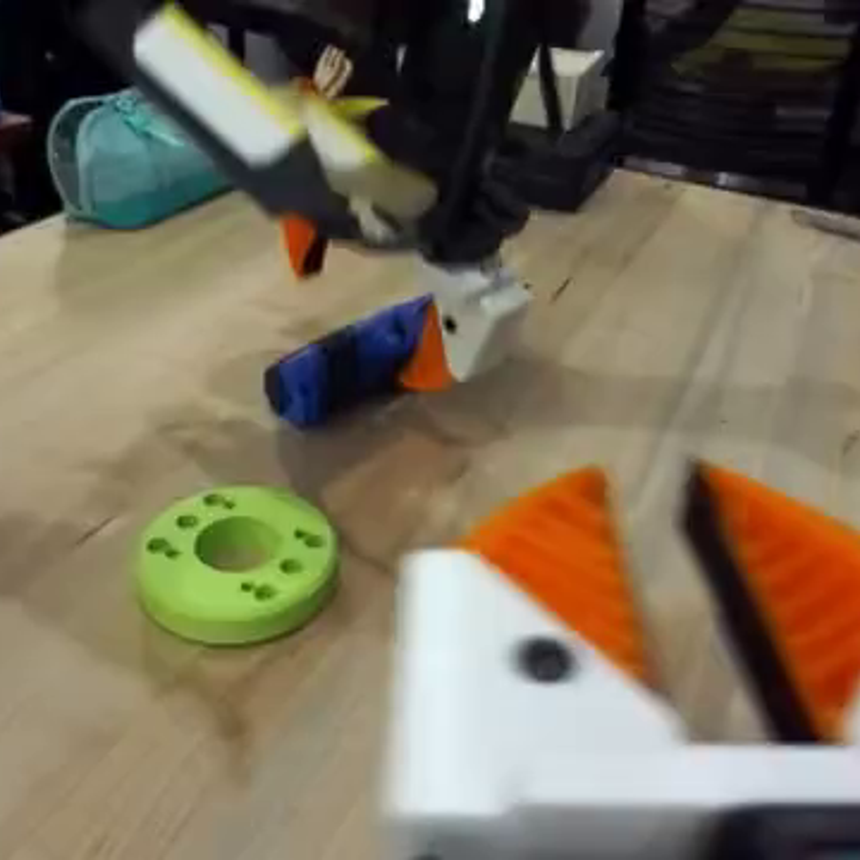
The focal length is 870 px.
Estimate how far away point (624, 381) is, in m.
0.57
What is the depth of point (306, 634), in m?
0.37
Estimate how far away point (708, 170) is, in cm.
172.0
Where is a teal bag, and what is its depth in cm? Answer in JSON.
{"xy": [146, 149], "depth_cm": 72.0}
